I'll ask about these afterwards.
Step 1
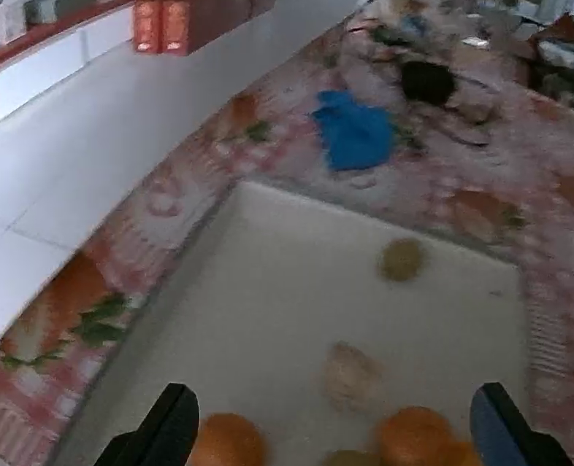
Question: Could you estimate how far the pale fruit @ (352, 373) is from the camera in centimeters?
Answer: The depth of the pale fruit @ (352, 373) is 21.4 centimeters.

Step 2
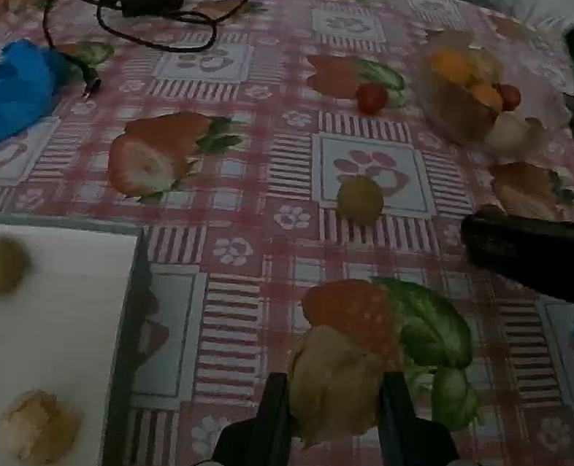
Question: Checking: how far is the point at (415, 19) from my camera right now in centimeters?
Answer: From where the picture was taken, the point at (415, 19) is about 47.8 centimeters away.

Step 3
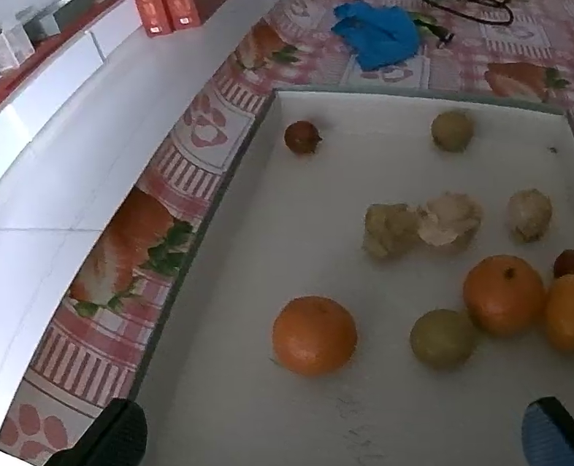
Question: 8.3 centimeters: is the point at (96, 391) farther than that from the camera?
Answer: yes

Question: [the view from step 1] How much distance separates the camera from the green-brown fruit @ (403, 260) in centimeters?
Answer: The green-brown fruit @ (403, 260) appears at a camera distance of 28.9 centimeters.

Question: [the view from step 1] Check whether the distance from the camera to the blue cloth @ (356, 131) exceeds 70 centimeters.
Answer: no

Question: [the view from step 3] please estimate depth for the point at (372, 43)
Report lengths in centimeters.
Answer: Looking through the camera, the point at (372, 43) is about 39.0 centimeters away.

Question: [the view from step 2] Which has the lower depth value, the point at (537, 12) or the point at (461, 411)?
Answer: Between the point at (537, 12) and the point at (461, 411), the one closer to the camera is the point at (461, 411).

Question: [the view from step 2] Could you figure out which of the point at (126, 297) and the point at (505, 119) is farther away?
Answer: From the camera's viewpoint, the farther of the point at (126, 297) and the point at (505, 119) is the point at (505, 119).

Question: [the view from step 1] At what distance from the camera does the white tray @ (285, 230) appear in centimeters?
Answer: The range from the camera to the white tray @ (285, 230) is 32.3 centimeters.

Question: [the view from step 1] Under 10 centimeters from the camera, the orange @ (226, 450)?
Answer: no

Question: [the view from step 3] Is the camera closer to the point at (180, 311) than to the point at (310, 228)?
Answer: yes

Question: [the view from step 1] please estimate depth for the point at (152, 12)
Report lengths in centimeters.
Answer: The point at (152, 12) has a depth from the camera of 192.3 centimeters.

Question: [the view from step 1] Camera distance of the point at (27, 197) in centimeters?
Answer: The point at (27, 197) lies at roughly 116.4 centimeters from the camera.

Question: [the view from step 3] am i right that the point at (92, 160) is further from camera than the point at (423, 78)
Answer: yes

